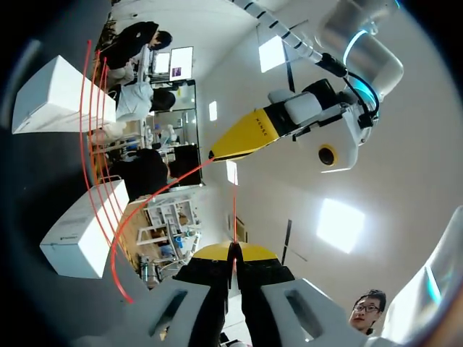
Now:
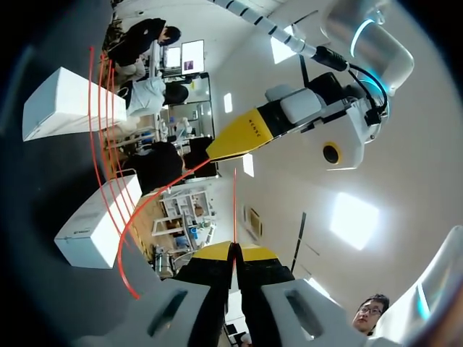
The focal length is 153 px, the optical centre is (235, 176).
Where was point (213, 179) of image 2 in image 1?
[197, 188]
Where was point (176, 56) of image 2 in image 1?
[164, 61]
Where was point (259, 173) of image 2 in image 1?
[244, 181]
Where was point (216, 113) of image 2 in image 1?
[201, 121]
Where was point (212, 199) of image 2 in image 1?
[196, 208]
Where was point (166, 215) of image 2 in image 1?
[150, 224]
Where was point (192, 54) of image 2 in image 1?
[181, 61]
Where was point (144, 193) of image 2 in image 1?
[130, 200]
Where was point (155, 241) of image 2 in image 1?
[140, 250]
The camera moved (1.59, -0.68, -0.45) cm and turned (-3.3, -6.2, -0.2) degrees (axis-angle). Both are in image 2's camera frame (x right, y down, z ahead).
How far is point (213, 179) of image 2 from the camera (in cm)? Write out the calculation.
Same point in image 1: (197, 188)
Lens distortion: small
With the camera's turn undone = (197, 188) rotated by (3.3, 6.2, 0.2) degrees = (214, 179)
Shift in x = 214 - 213 = 1 px, too small to triangulate
Depth by eye ≈ 518.8 cm
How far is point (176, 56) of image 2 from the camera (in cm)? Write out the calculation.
Same point in image 1: (164, 61)
Lens distortion: too large to triangulate
Depth by eye ≈ 168.9 cm
